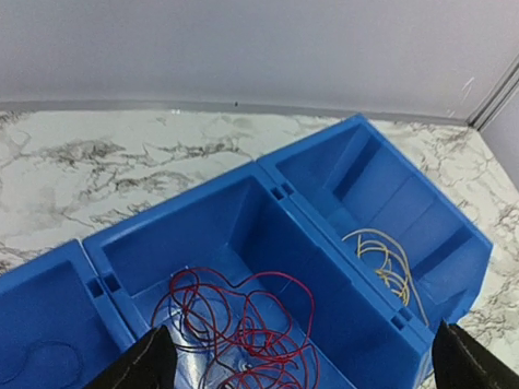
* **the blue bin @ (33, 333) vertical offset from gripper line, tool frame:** Down by 12.1 centimeters
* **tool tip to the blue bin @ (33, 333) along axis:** 7.0 centimeters
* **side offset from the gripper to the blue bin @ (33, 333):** Left by 20.5 centimeters
